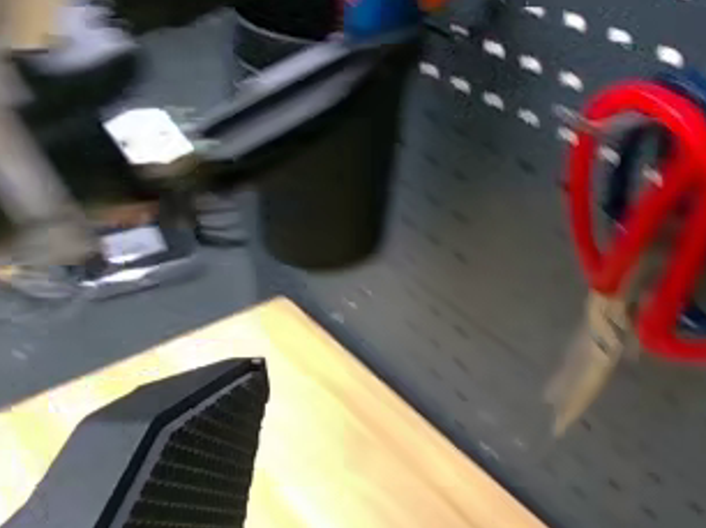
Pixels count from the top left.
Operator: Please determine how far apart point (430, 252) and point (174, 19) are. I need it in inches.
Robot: 8.9 in
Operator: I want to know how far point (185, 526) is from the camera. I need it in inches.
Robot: 3.2 in
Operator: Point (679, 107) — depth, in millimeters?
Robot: 239 mm
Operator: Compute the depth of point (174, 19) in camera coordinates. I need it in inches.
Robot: 11.5 in
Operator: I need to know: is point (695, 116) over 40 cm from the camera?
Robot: no
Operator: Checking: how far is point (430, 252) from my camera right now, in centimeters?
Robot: 48.7 cm
